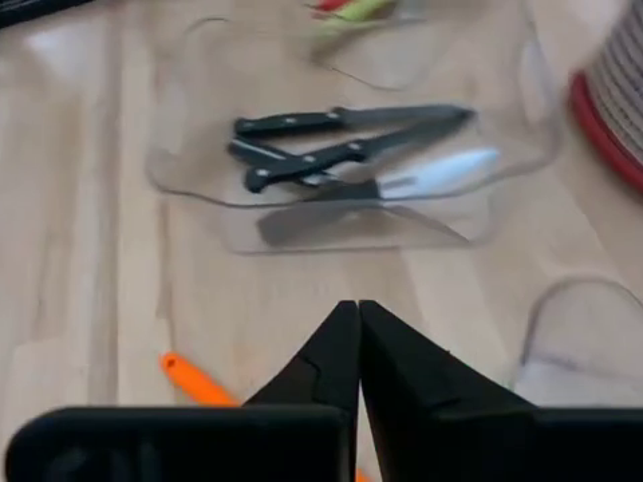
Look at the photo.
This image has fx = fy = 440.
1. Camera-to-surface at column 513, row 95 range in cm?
40.0
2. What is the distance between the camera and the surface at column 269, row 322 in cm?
33.7
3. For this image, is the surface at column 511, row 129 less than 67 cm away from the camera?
yep
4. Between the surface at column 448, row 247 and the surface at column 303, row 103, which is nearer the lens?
surface at column 448, row 247
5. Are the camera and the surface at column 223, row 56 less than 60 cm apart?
yep
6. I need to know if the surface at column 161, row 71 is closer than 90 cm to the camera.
yep
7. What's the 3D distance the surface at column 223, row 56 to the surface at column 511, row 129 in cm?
31.8
